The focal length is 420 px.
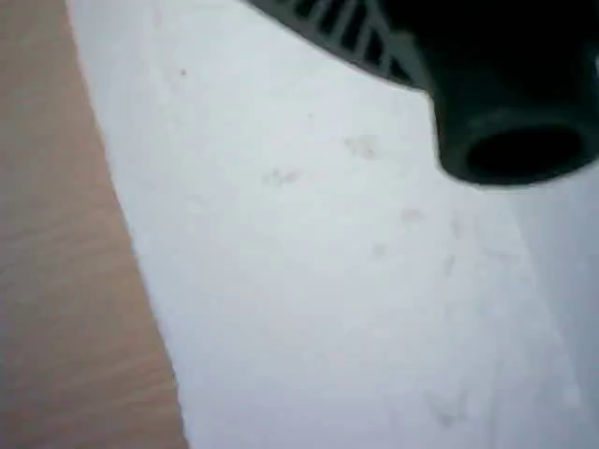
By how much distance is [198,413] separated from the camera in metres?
0.265

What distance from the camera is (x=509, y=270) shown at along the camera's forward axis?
0.804ft

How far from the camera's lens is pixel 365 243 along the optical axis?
0.247 m

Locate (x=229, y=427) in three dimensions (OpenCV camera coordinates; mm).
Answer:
(-50, 126, 265)

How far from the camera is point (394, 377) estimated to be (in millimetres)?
254

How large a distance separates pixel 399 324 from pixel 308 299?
56 mm

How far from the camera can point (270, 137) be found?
24.8 centimetres

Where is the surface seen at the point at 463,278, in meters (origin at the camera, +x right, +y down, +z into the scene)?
(0.090, 0.031, 0.246)

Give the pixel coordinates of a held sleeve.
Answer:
[510, 140]

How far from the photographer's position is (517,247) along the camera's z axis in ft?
0.800

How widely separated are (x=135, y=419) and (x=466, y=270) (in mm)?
224

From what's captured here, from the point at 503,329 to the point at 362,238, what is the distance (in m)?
0.098

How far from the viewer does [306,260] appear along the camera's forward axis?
0.251m

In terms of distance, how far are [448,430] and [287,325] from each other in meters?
0.116

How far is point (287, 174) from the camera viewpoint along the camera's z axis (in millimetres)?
248
